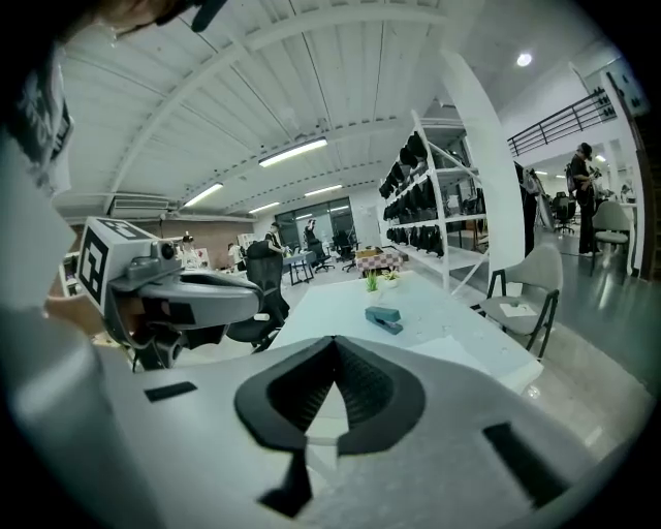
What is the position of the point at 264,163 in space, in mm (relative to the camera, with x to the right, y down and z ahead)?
(-1150, -1638, 2315)

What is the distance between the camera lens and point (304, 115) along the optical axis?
72.30 inches

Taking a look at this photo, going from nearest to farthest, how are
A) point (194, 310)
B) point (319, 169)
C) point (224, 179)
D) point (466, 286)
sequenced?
point (194, 310), point (466, 286), point (224, 179), point (319, 169)

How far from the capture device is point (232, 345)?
64.82 inches

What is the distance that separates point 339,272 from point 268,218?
2.963 m

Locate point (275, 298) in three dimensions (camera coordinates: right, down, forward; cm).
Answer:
(-49.7, 34.6, 130.1)

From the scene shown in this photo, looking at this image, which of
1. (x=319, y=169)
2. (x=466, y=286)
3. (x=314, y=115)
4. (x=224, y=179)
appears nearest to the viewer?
(x=466, y=286)

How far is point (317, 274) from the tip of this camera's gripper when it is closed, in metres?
4.641

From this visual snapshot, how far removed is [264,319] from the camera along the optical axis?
1.288 metres

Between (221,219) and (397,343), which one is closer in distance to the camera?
(397,343)

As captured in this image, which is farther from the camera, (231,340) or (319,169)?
(319,169)

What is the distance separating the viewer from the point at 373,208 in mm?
4729

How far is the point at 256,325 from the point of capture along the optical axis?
1.213m

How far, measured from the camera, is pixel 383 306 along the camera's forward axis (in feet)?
1.827

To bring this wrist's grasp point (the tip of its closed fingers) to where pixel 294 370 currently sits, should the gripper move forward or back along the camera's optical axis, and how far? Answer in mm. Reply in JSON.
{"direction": "back", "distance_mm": 45}

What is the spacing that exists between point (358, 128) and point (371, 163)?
1.897 m

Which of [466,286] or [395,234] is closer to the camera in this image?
[466,286]

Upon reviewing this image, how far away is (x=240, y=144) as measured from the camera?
2.071 m

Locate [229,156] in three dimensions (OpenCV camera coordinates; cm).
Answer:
(-191.9, -192.7, 230.4)

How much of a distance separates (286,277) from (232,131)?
356.7 centimetres

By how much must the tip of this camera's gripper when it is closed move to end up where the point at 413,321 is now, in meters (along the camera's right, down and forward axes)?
(0.254, 0.138, 0.313)

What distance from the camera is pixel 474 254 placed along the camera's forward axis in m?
1.312

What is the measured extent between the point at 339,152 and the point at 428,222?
2.907 m

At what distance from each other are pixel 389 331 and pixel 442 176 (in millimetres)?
1487

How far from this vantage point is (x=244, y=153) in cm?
237.7

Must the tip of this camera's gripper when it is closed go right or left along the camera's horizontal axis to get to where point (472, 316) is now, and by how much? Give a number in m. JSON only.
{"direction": "right", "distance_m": 0.419}

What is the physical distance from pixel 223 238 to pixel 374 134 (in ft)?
16.662
